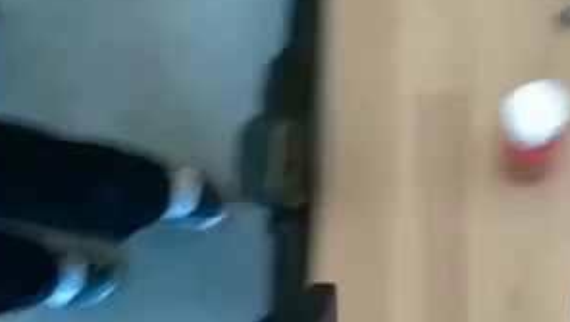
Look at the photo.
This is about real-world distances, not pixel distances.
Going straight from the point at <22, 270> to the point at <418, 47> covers 1.0 meters.
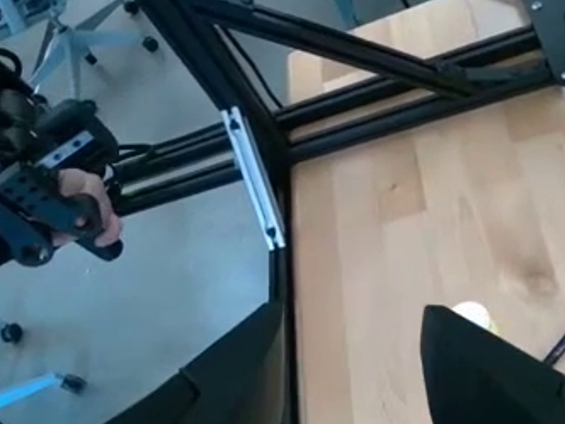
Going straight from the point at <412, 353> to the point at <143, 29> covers 2.5 meters.
